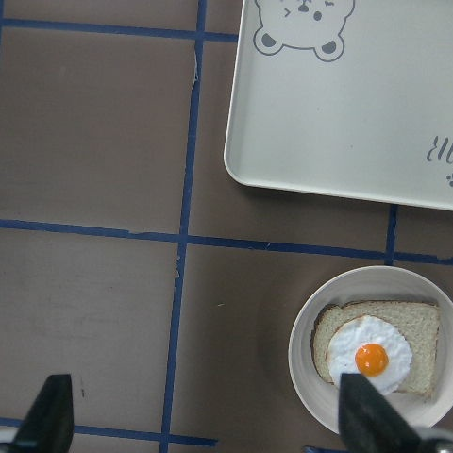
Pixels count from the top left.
> Stitching this image onto the right end of a panorama, would the fried egg at (367, 346) sit nearer the stitch line than the far edge?
Options: no | yes
no
> Which side of the image, right or left, is farther from the plate at (374, 282)?
Options: right | left
left
